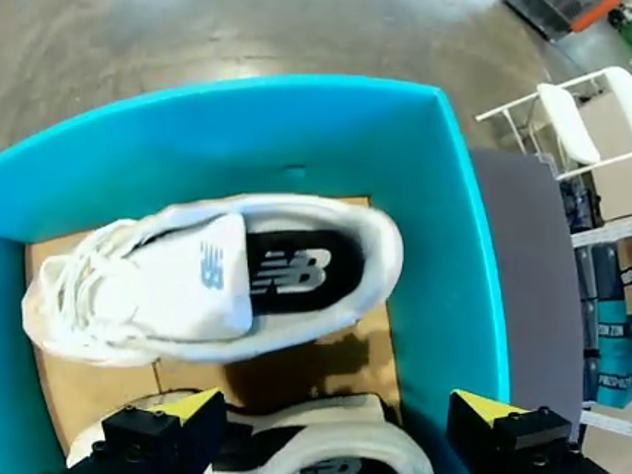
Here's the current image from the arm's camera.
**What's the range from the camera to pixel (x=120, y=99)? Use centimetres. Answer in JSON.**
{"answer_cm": 108.4}

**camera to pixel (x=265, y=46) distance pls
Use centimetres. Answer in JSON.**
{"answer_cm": 125.7}

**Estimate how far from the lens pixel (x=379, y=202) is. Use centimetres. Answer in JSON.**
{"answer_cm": 25.7}

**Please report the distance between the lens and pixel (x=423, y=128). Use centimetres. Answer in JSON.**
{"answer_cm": 17.2}

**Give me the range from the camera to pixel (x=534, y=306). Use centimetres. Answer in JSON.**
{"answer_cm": 30.5}

